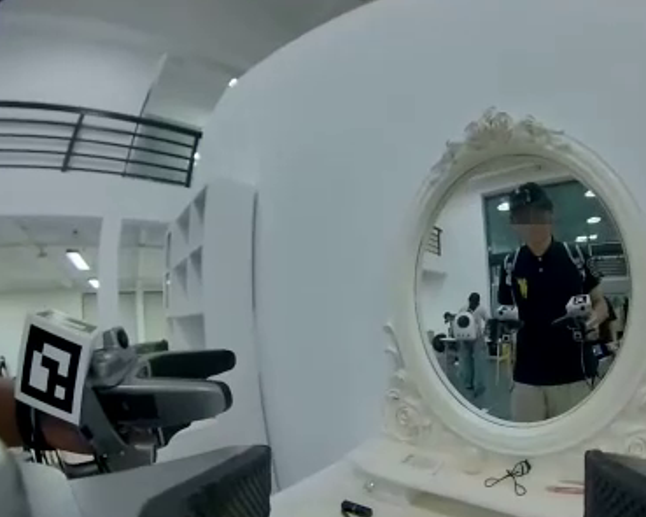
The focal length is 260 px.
Seen from the camera, the surface at (x=510, y=328) lies at a depth of 0.4 m.
In this image, the depth of the surface at (x=319, y=386) is roughly 0.9 m.
The surface at (x=221, y=146) has a depth from the camera of 2.7 m.
Measured point to point, the surface at (x=259, y=172) and the surface at (x=221, y=146) are 1.4 m apart.
Out of the surface at (x=259, y=172) and the surface at (x=230, y=439), the one further from the camera is the surface at (x=259, y=172).
